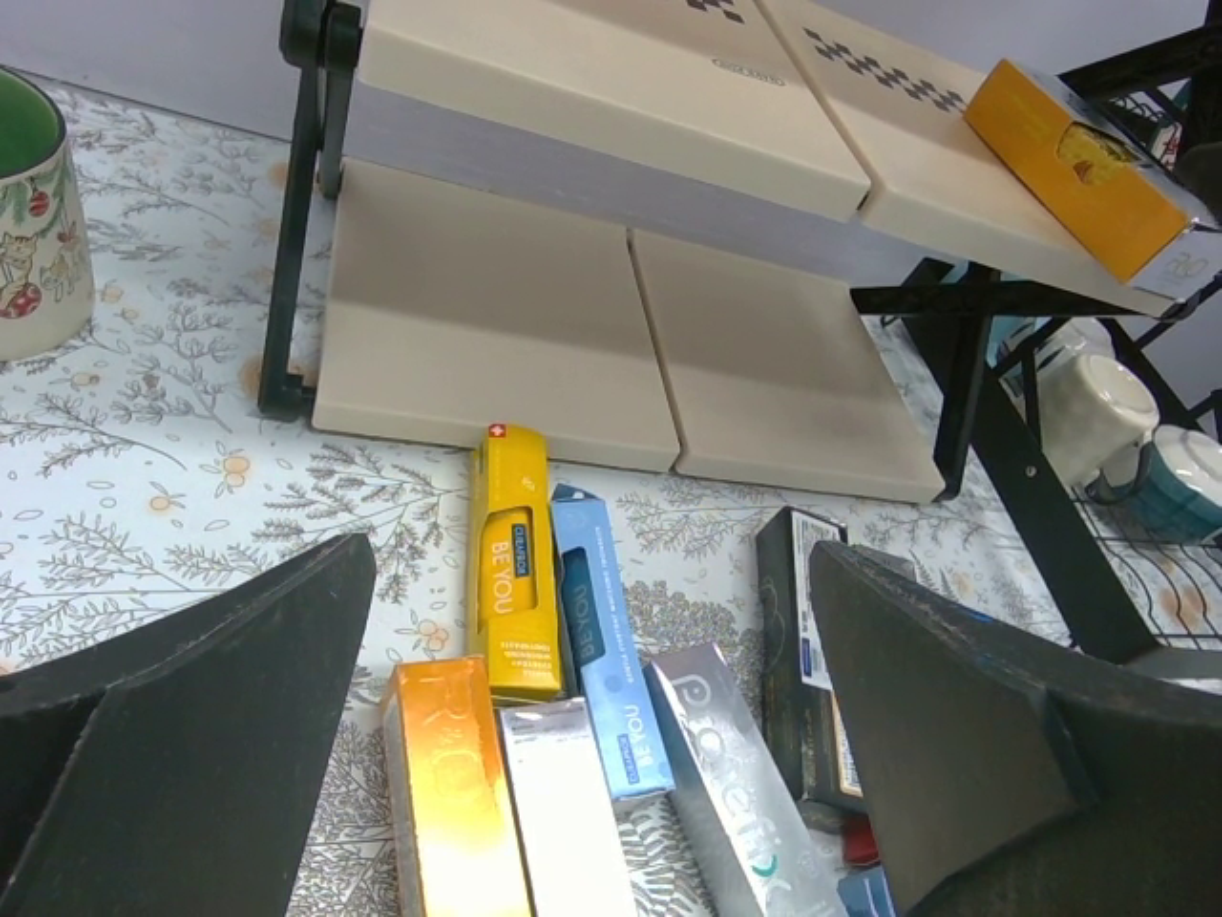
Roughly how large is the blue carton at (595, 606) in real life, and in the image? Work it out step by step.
Physical size ≈ 17.0 cm
Endpoints: (566, 486), (643, 797)
Size in pixels = √((643 - 566)² + (797 - 486)²) = 320 px
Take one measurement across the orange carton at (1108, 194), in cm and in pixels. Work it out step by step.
Physical size ≈ 18.2 cm
Endpoints: (984, 83), (1206, 282)
Size in pixels = √((1206 - 984)² + (282 - 83)²) = 298 px
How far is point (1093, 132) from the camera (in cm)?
41.7
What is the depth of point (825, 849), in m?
0.395
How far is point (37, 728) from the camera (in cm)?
6.2
